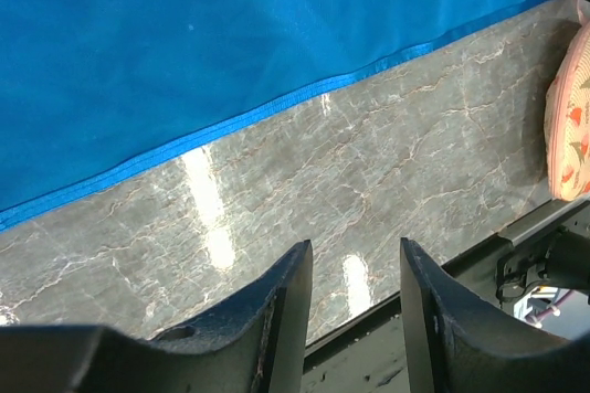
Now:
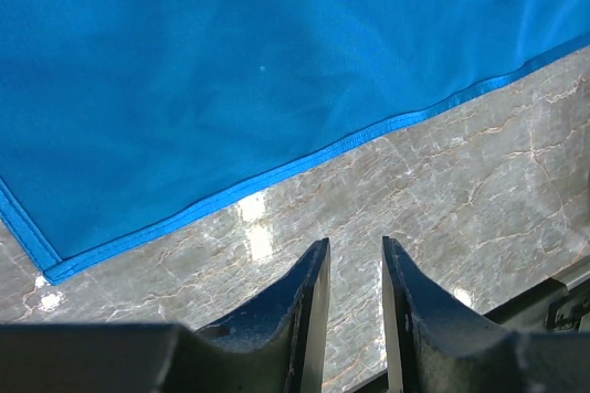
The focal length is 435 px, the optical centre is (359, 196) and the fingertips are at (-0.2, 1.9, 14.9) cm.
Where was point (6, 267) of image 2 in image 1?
out of view
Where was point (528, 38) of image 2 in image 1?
[448, 9]
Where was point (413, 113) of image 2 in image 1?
[343, 75]
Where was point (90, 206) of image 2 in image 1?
[18, 159]
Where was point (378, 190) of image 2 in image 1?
[321, 144]
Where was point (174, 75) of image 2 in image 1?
[102, 30]
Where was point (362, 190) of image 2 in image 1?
[307, 144]
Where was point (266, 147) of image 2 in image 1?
[201, 105]
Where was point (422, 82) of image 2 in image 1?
[348, 46]
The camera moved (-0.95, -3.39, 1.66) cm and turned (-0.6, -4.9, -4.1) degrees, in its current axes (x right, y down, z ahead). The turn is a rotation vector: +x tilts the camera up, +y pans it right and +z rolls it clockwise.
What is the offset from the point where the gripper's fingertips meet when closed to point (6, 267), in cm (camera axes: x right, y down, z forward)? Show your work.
Same point in image 1: out of view, so can't triangulate
Estimated depth ≈ 17.5 cm
Right of the camera ≈ -14.5 cm
Down from the camera ≈ 2.9 cm
Offset = (right, down, depth) - fingertips = (-14.5, 2.9, 17.5) - (-0.2, 1.9, 14.9) = (-14.3, 1.0, 2.6) cm
Between the fingers? no
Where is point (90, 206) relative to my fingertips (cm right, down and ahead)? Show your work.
Same point in image 1: (18, 159)
Lens distortion: small
With the camera's turn undone = (18, 159) rotated by (0.6, 4.9, 4.1) degrees = (77, 135)
Parallax in y = 135 - 206 = -71 px
Pixels from centre = 135 - 196 = -61 px
Depth = (focal length · move down - pixels from centre · move ahead) / parallax = (435 · (-3.39) - (-61) · 1.66) / (-71) = (-1474.65 - (-101.26)) / (-71) = -1373.39 / (-71) = 19.3 cm
Right of the camera ≈ -12.1 cm
Down from the camera ≈ 0.5 cm
Offset = (right, down, depth) - fingertips = (-12.1, 0.5, 19.3) - (-0.2, 1.9, 14.9) = (-11.9, -1.4, 4.4) cm
Between the fingers? no
